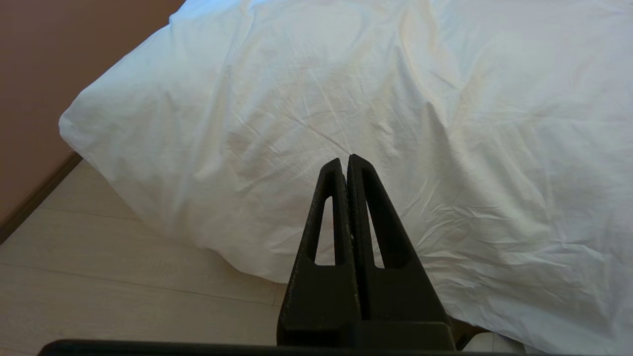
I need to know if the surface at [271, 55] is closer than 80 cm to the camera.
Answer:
yes
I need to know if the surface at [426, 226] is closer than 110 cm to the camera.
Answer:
yes
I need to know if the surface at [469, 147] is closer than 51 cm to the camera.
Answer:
yes
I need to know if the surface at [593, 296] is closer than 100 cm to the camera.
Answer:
yes
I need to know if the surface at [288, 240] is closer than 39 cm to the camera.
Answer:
no
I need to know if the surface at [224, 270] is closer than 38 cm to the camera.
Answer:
no
